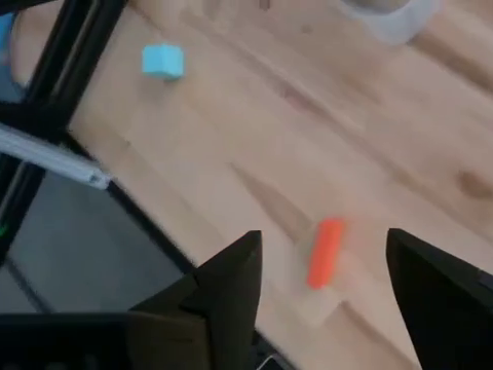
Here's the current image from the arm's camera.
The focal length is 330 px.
Please report the left/right offset of the orange bar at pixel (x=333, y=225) from the gripper. I need it in metres. Answer in a sentence.
Answer: It's 0.022m right.
If we only count the gripper's forward direction, how far is the orange bar from the fingertips? I need it in metres. Tell me briefly.
Answer: 0.184m ahead.
